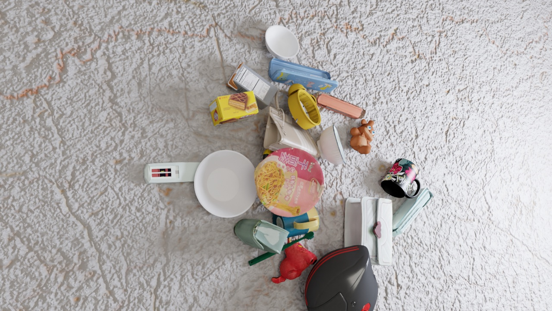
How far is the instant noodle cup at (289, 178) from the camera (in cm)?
104.7
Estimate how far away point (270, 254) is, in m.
1.04
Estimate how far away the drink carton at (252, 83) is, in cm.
110.2
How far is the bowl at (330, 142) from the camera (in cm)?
116.4
